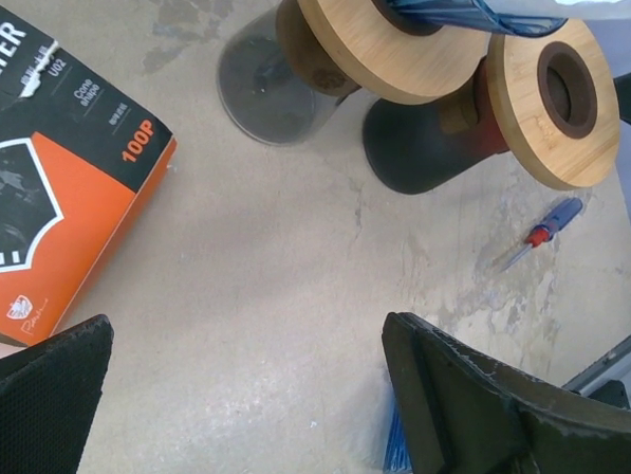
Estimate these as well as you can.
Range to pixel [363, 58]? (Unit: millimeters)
Depth: 205 millimeters.
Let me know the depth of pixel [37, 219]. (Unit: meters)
Close to 0.198 meters.
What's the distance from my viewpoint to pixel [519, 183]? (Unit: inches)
Roughly 19.6 inches.
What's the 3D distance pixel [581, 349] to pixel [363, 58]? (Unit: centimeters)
Straight line: 46.8 centimeters.
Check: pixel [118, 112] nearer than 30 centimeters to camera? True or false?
True
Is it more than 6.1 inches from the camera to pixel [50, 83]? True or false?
True
